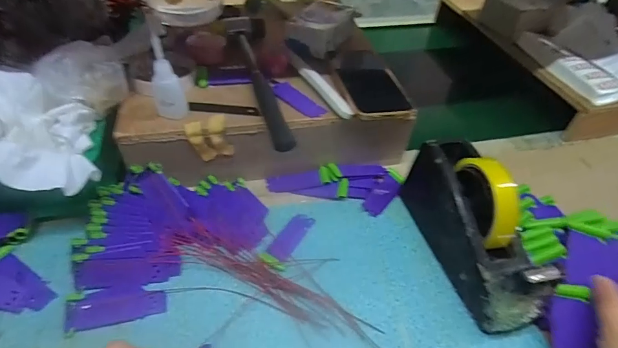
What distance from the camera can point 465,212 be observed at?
38.2cm

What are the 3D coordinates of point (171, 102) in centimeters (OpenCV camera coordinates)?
(-15.1, -7.8, 41.4)

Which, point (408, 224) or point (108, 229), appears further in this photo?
point (408, 224)

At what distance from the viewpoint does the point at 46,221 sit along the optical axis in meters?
0.43

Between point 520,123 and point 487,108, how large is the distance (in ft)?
0.26

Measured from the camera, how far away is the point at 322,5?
57.1cm

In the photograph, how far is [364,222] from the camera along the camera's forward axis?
0.45 meters

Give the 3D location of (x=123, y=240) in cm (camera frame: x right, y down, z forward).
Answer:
(-19.2, 6.8, 38.9)

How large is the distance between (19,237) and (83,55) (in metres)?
0.20

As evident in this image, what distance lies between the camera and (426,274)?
41.0cm

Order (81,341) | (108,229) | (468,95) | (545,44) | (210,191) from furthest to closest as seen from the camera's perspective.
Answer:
1. (468,95)
2. (545,44)
3. (210,191)
4. (108,229)
5. (81,341)

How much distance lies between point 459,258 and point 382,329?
105 millimetres

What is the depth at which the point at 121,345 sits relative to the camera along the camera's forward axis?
0.914ft

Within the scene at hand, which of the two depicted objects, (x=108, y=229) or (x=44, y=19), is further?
(x=44, y=19)

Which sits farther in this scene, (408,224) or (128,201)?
(408,224)

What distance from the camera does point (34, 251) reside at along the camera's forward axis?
40.0 cm

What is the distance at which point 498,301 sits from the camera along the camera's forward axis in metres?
0.34

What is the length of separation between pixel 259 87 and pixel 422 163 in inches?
8.39

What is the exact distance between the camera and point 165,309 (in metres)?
0.36

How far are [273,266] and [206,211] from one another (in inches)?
3.93

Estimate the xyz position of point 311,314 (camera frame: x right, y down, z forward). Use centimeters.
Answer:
(0.3, 13.6, 36.9)

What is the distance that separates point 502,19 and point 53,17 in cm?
70.8

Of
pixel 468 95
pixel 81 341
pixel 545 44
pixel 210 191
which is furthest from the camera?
pixel 468 95
